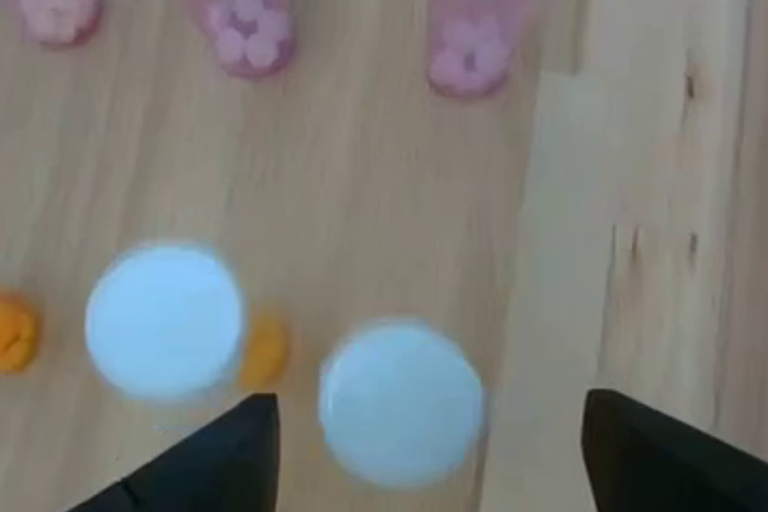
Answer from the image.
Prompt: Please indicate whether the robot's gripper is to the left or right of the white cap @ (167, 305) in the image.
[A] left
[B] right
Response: [B]

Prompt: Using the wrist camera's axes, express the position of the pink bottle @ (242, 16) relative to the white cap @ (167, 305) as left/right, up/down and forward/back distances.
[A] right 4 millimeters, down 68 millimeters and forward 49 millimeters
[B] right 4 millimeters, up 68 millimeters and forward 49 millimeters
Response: [B]

